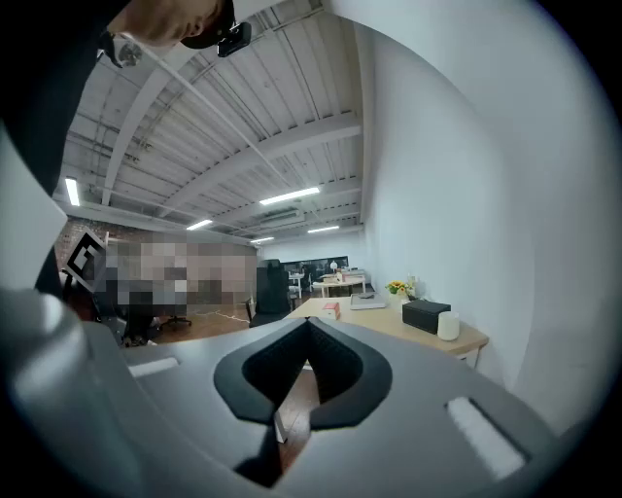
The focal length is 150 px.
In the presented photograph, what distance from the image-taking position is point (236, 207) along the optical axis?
13.712 feet

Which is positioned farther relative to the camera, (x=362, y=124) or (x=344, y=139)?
(x=344, y=139)

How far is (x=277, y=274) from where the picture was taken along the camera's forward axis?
2.02 meters

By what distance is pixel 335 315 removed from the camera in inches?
32.99

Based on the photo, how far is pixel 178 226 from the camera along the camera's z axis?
3711mm

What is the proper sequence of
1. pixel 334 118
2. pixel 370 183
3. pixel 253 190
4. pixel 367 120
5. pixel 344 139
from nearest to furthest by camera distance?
pixel 367 120
pixel 334 118
pixel 344 139
pixel 370 183
pixel 253 190

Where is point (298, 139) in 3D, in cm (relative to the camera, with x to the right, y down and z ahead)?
(-17.3, -146.6, 170.8)

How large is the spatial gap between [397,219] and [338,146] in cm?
170.9

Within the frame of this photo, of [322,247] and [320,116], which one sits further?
[322,247]

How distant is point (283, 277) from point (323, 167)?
231.1cm

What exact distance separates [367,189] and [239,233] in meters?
4.75

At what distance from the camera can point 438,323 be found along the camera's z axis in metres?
0.44

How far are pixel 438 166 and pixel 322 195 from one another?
122.17 inches

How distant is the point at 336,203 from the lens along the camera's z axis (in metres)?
4.64

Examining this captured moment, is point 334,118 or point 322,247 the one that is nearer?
point 334,118

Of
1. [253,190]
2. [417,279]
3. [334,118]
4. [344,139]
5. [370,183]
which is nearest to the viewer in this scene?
[417,279]

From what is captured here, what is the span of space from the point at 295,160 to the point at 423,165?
2345 mm

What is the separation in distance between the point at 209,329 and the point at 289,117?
387.8 centimetres

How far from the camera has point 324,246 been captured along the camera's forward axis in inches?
203.01

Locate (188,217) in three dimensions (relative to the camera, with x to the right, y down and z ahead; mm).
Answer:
(-4153, -1047, 4024)

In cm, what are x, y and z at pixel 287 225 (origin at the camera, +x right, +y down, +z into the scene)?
(-88.3, -84.1, 520.1)

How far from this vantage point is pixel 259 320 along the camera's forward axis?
1.64 meters

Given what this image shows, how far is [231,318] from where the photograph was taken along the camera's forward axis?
298.7cm
